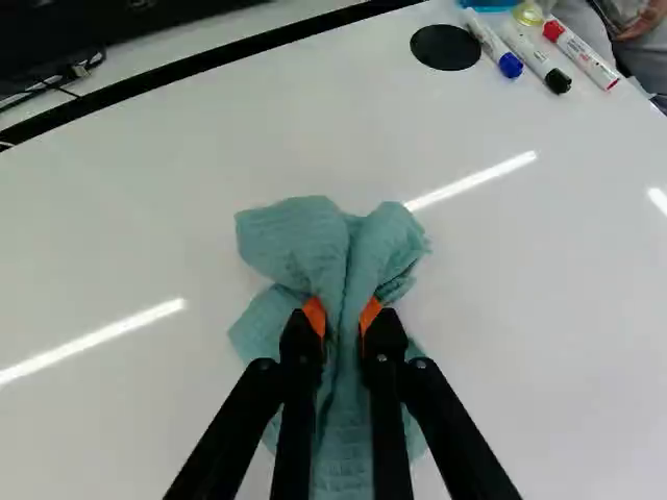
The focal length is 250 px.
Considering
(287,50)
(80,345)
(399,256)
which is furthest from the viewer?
(287,50)

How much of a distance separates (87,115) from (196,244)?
0.230 m

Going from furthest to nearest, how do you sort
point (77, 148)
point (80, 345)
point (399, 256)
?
point (77, 148)
point (80, 345)
point (399, 256)

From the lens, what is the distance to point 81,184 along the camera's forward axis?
0.820 ft

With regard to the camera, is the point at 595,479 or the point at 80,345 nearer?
the point at 595,479

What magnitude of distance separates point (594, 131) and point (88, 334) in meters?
0.540

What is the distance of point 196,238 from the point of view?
0.231 meters

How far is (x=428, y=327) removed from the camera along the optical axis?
0.674ft

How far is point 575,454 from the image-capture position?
0.175 meters

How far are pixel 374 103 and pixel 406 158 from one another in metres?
0.083

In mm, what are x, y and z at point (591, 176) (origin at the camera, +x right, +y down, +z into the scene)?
(259, -87, 252)

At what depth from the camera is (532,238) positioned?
0.755ft

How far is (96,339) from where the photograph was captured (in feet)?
0.662

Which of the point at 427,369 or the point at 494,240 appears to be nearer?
the point at 427,369

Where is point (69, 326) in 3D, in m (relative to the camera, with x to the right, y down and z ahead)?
(-0.229, 0.056, 0.205)

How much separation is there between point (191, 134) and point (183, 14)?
19.7 centimetres

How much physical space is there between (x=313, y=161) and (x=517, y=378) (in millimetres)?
264

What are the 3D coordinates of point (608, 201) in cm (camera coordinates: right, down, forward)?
(26.6, -5.9, 24.2)

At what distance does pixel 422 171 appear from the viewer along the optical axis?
0.836 feet

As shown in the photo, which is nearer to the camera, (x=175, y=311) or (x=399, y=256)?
(x=399, y=256)

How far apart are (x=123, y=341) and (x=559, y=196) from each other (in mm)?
417

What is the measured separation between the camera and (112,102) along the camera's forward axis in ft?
0.942

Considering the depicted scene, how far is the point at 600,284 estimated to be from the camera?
0.706 ft
